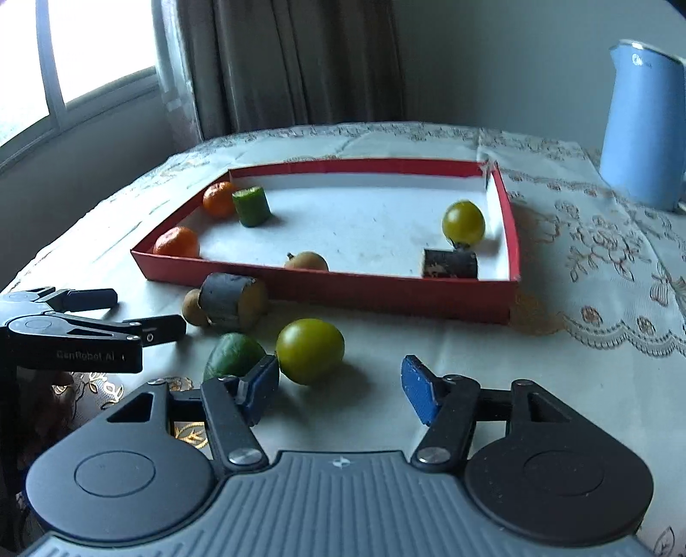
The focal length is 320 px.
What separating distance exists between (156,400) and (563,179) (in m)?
0.468

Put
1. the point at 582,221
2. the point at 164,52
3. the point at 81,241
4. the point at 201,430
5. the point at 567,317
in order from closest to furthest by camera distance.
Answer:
1. the point at 201,430
2. the point at 567,317
3. the point at 582,221
4. the point at 81,241
5. the point at 164,52

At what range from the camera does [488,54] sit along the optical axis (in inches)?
31.93

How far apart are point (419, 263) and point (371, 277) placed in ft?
0.232

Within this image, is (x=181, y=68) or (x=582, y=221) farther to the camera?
(x=181, y=68)

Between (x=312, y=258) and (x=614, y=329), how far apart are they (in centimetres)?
21.8

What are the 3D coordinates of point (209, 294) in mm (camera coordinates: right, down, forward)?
(-83, 6, 192)

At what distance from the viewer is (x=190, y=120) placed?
2.493 ft

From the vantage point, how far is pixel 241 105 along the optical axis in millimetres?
784

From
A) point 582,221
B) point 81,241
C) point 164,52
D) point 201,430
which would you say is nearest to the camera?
point 201,430

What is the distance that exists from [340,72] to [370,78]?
0.460 ft

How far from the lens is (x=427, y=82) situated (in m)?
1.055

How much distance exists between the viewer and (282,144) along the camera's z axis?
0.555m

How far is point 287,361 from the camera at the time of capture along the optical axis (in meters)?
0.154

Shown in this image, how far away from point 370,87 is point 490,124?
49.5cm

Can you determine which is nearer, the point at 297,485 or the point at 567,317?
the point at 297,485

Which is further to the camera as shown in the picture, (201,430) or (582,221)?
(582,221)

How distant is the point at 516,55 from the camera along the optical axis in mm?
743

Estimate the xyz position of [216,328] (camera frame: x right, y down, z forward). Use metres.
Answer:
(-0.086, 0.030, 0.210)

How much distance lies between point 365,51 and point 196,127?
72.1 centimetres

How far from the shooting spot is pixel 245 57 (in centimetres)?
71.9

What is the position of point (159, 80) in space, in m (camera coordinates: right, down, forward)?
(-0.549, -0.622, 0.712)

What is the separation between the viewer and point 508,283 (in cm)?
15.9
